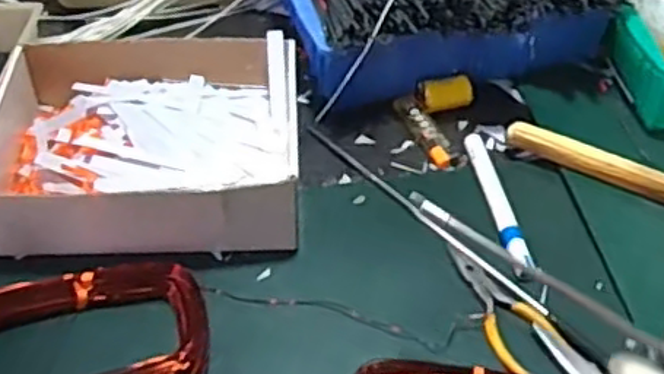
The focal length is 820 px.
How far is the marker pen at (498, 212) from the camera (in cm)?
66.9
